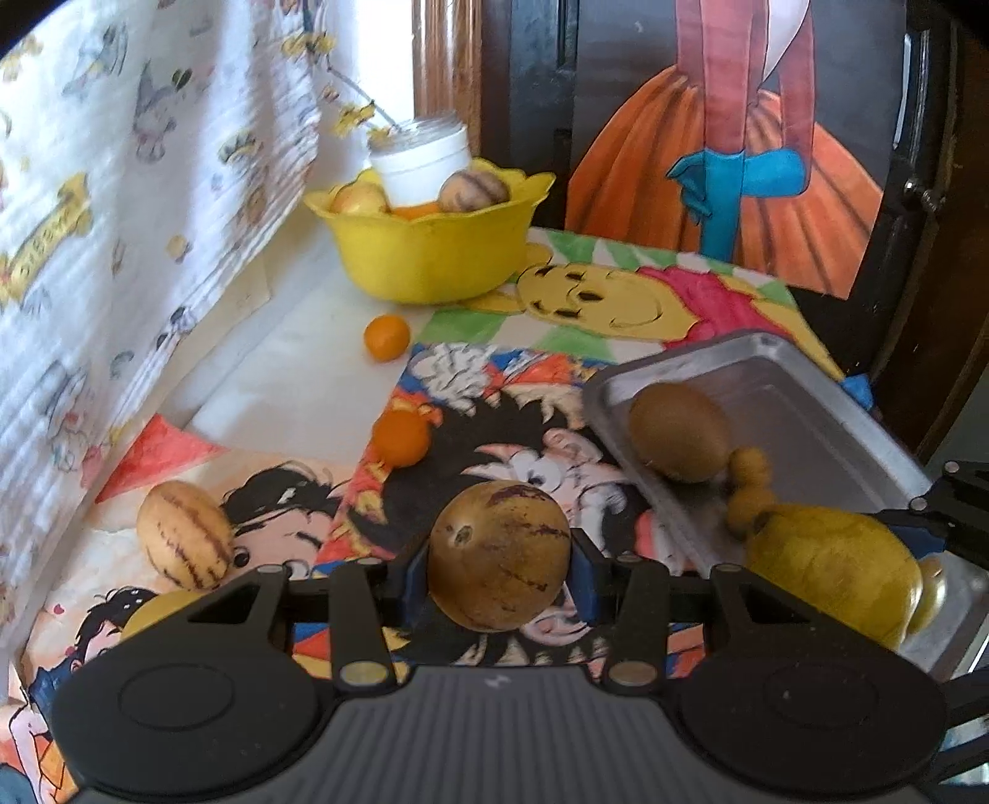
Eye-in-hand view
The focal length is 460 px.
The brown mottled round fruit @ <499, 542> is roughly 4.1 centimeters across.
In camera coordinates, the white cup has a depth of 30.0 centimeters.
A straight line from the brown mottled round fruit @ <499, 542> to the tray @ <832, 456> would be 26.2 centimeters long.
The distance from the camera to the tray is 25.1 centimeters.
From the lens, the yellow bowl @ <437, 258> is about 32.9 centimeters away.
